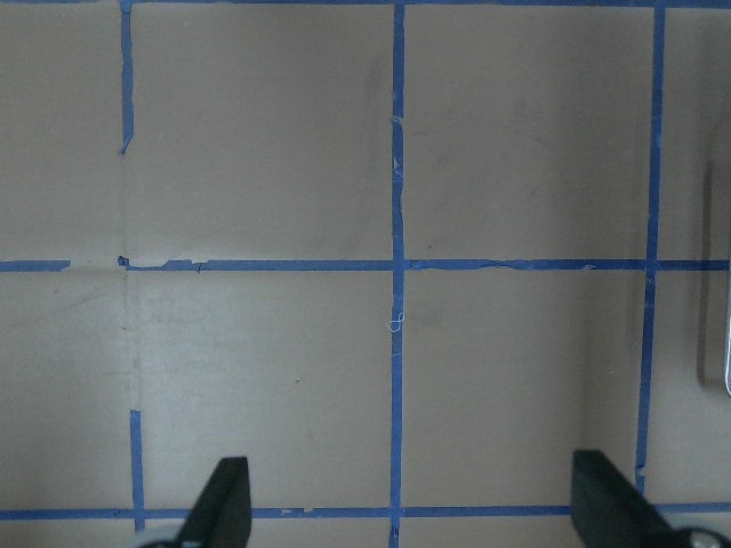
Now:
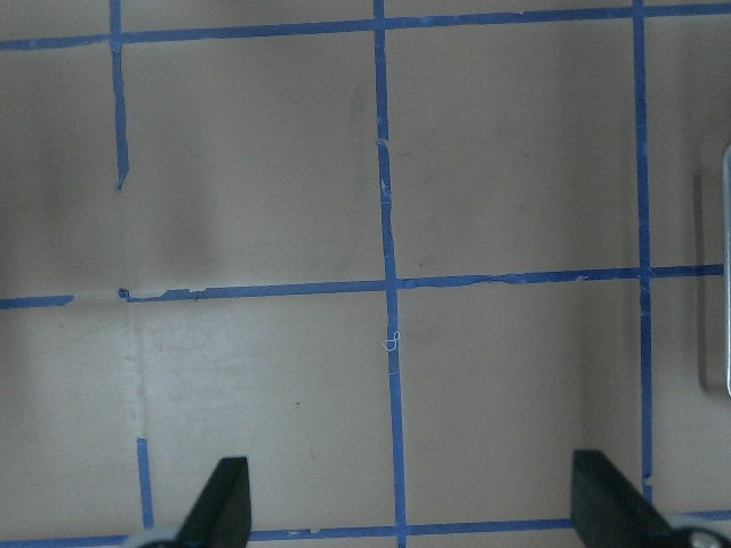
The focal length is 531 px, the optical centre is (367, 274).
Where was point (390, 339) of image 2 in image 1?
[394, 320]
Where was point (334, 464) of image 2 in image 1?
[331, 443]
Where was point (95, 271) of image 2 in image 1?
[94, 236]
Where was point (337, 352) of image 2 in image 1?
[340, 331]
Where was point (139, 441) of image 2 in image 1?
[133, 413]
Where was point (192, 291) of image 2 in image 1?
[194, 262]
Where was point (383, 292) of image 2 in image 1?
[389, 272]
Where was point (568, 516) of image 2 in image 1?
[563, 504]
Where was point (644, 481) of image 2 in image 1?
[638, 471]
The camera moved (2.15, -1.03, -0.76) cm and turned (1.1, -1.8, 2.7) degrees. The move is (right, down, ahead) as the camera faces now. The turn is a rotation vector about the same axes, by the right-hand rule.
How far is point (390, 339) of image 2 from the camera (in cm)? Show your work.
Same point in image 1: (394, 320)
Lens distortion: small
With the camera's turn undone = (394, 320) rotated by (-1.1, 1.8, -2.7) degrees = (413, 329)
Parallax in x = 413 - 390 = 23 px
Pixels from centre = 413 - 367 = 46 px
Depth = (focal length × move right - pixels from centre × move ahead) / parallax = (531 × 2.15 - 46 × (-0.76)) / 23 = (1141.65 - (-34.96)) / 23 = 1176.61 / 23 = 51.2 cm
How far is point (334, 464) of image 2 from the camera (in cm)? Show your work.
Same point in image 1: (331, 443)
Lens distortion: small
With the camera's turn undone = (331, 443) rotated by (-1.1, 1.8, -2.7) degrees = (356, 455)
Parallax in x = 356 - 334 = 22 px
Pixels from centre = 356 - 367 = -11 px
Depth = (focal length × move right - pixels from centre × move ahead) / parallax = (531 × 2.15 - (-11) × (-0.76)) / 22 = (1141.65 - 8.36) / 22 = 1133.29 / 22 = 51.5 cm
